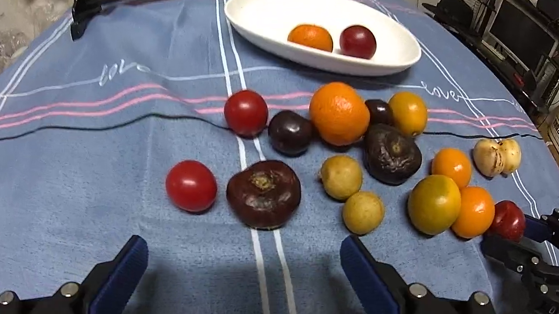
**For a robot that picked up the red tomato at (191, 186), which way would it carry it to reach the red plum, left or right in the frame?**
right

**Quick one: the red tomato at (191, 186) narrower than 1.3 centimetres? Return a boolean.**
false

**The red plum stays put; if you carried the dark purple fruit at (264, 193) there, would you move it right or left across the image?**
right

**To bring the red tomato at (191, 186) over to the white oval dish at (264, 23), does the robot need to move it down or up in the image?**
up

